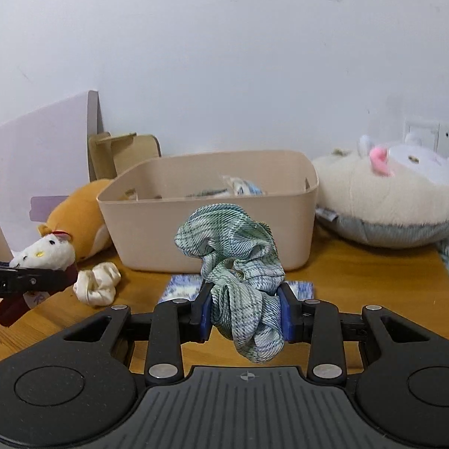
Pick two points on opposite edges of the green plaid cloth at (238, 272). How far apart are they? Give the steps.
Physical size ≈ 7.9 cm
Opposite edges: (208, 205), (276, 354)
Size in pixels = sqrt((276 - 208)^2 + (354 - 205)^2) = 164 px
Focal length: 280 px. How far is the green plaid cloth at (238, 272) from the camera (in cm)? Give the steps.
Distance = focal length * physical size / size in pixels = 280 * 7.9 / 164 = 13.5 cm
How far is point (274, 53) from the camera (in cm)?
51.8
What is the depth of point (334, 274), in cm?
35.5
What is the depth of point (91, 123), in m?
0.648
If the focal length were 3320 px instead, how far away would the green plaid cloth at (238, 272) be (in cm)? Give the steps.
Distance = focal length * physical size / size in pixels = 3320 * 7.9 / 164 = 159.9 cm
